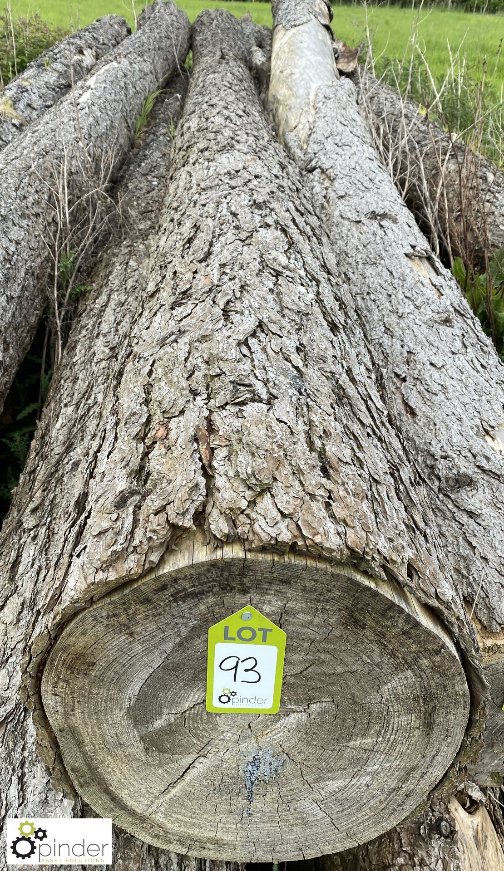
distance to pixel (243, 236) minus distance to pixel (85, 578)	487 millimetres
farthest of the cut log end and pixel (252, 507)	The cut log end
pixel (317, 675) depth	799 millimetres
